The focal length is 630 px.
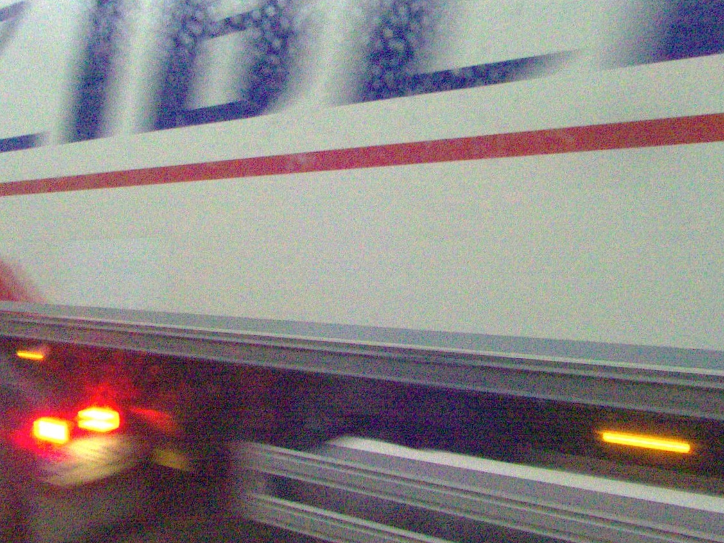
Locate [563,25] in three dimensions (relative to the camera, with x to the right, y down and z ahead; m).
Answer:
(0.59, -0.70, 1.85)

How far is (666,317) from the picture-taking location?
1.74 meters

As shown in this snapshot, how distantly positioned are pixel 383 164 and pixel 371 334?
0.56 m

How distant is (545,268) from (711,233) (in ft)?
1.48

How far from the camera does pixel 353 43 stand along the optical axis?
220 centimetres

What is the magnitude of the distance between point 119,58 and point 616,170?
2.19 m

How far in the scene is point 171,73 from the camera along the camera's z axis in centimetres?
262

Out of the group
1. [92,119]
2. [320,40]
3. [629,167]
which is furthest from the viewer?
[92,119]

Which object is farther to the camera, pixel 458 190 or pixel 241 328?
pixel 241 328

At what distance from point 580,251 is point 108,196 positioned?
6.83 ft

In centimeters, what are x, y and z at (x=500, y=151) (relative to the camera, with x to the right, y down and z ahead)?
(43, -36, 196)

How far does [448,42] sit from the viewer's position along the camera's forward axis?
2.03m

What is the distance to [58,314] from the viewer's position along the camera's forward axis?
3.02 metres

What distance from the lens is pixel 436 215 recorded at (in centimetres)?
208

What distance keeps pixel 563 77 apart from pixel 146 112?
177 centimetres

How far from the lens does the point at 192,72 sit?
8.44ft

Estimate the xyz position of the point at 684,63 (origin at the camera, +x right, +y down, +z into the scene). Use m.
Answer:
(0.88, -0.54, 1.72)

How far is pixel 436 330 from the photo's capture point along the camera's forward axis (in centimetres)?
202

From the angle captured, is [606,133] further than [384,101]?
No

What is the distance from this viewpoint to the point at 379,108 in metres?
2.16

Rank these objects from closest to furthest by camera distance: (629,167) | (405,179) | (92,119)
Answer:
(629,167) < (405,179) < (92,119)

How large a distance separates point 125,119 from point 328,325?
1383 millimetres

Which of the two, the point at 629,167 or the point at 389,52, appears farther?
the point at 389,52
